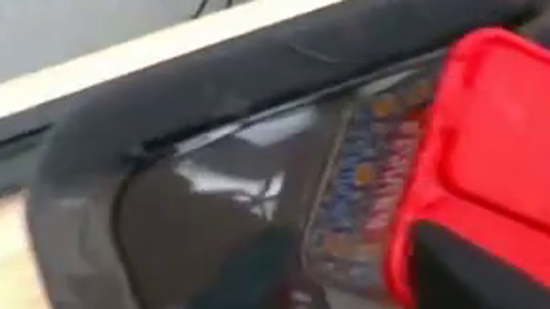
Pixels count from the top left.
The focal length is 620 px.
Note to self: check how much farther the spot at (96,16) is from the camera than the spot at (134,283). Tell me briefly.
Answer:
Just about 879 millimetres.
The spot at (528,279) nearer to the lens than the spot at (170,14)?
Answer:
Yes
Which is nearer to us in this shot, the spot at (239,172) or the spot at (384,132)? Answer in a sentence.
Answer:
That's the spot at (384,132).
Looking at this photo, what's the depth of the spot at (159,123)? Tell me briefly.
Answer:
Close to 177 millimetres.
The spot at (239,172) and the spot at (528,279): distance? Tell me briefly.
Answer:
About 132 millimetres, straight-line.
How far off is the spot at (384,132) from the spot at (159,123)? Tell me briefly.
Answer:
Close to 63 millimetres.
